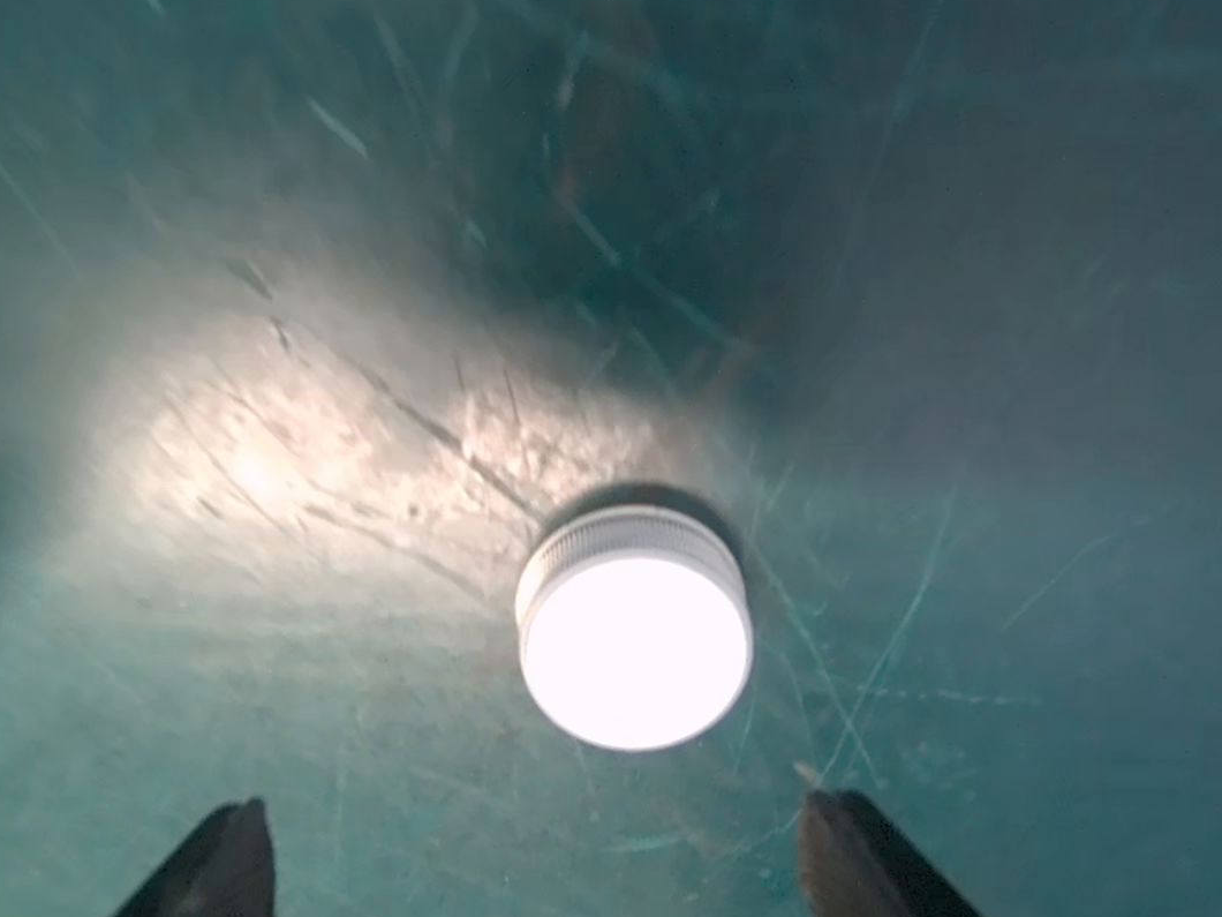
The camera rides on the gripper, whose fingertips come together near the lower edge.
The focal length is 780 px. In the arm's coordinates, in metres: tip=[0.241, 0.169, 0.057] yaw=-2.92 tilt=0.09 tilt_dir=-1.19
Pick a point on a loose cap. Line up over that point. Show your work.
Loose cap: pixel (633, 648)
Going straight down, the gripper lands at: (531, 641)
Gap right in the picture ≈ 0.017 m
Gap up in the picture ≈ -0.001 m
Picture right, in the arm's axes = (cos(yaw), sin(yaw)) = (cos(-2.92), sin(-2.92)) = (-0.976, -0.220)
Picture up, in the arm's axes = (-sin(yaw), cos(yaw)) = (0.220, -0.976)
Move = gap right · picture right + gap up · picture up = 0.017 · (-0.976, -0.220) + (-0.001) · (0.220, -0.976) = (-0.017, -0.003) m
Target = tip + move = (0.241, 0.169) + (-0.017, -0.003) = (0.224, 0.166) m
Length of the move = √((-0.017)² + (-0.003)²) = 0.017 m
Lined up already (within 0.02 m)? 0.017 < 0.02, so yes
